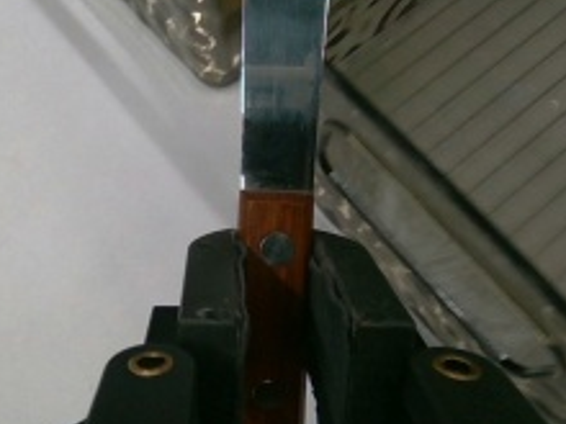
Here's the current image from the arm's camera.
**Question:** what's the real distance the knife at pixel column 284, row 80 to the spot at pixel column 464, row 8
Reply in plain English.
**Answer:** The estimated distance from the spot at pixel column 464, row 8 to the knife at pixel column 284, row 80 is 17.3cm.

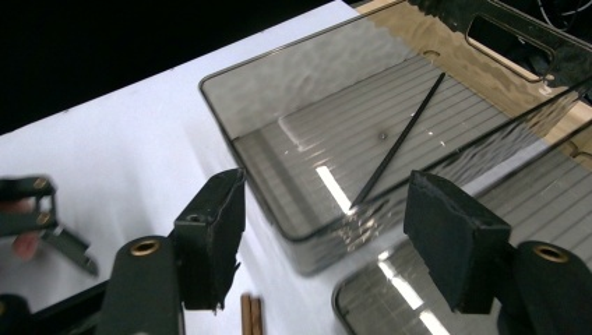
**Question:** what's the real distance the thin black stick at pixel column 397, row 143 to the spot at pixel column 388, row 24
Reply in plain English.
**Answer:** The estimated distance from the spot at pixel column 388, row 24 to the thin black stick at pixel column 397, row 143 is 11.6cm.

